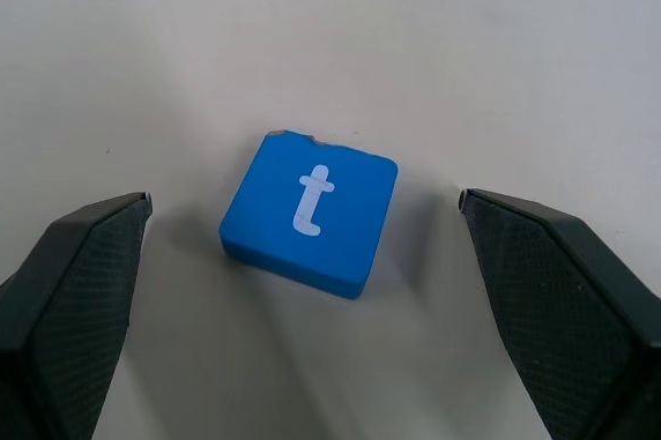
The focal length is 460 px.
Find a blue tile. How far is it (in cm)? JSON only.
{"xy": [305, 217], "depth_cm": 9.3}
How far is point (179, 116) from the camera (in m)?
0.122
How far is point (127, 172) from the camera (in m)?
0.112
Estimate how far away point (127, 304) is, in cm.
8.7
